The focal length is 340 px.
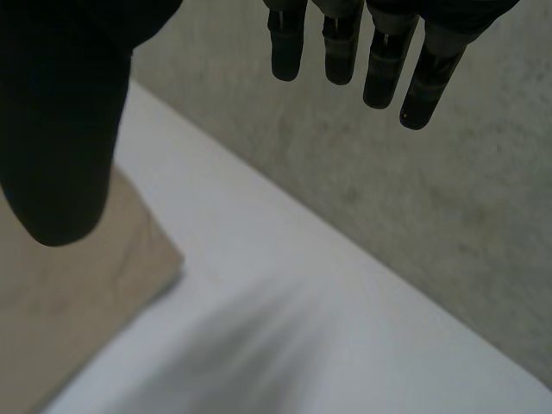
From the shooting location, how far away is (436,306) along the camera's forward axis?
1.893 feet

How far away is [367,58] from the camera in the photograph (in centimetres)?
57.8

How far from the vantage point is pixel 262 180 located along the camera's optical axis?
0.67m

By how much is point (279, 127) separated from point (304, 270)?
30.6 centimetres

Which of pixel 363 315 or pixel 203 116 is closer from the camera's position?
pixel 363 315

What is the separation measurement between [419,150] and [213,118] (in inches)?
16.85

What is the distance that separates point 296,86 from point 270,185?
19.6cm

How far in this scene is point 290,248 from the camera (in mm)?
531

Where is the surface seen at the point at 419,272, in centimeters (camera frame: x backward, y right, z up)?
(-59.1, 25.6, -11.9)

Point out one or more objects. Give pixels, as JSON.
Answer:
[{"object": "shorts", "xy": [78, 294]}]

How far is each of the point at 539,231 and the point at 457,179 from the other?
136mm

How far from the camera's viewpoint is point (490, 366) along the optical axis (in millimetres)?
510

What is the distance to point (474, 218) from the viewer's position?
0.54m

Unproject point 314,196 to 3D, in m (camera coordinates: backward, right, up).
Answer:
(-0.662, 0.080, 0.015)

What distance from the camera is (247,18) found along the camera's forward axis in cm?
67.4

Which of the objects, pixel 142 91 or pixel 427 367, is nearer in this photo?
pixel 427 367

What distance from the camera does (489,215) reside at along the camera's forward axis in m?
0.53
